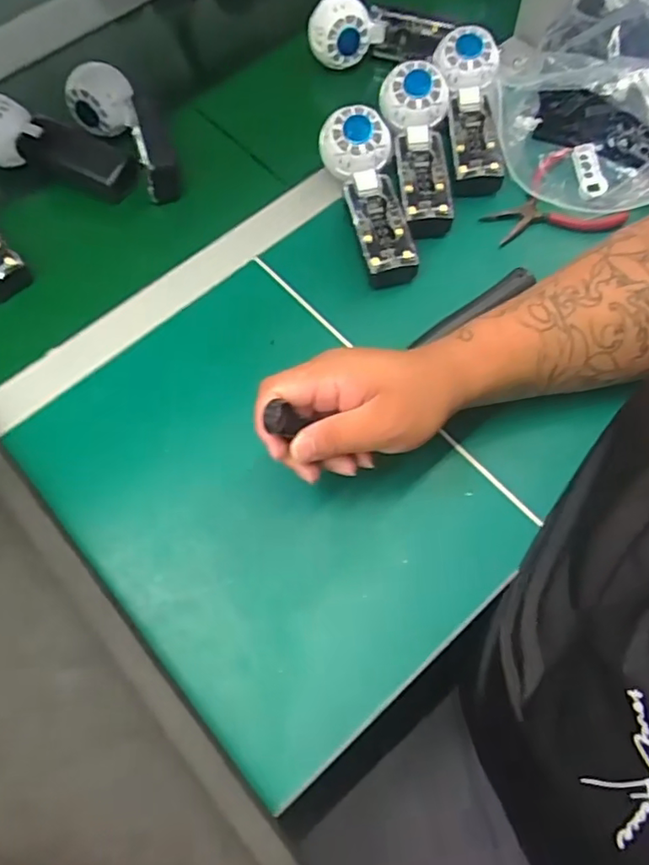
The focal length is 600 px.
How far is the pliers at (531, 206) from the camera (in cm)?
55.0
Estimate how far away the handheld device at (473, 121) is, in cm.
56.9
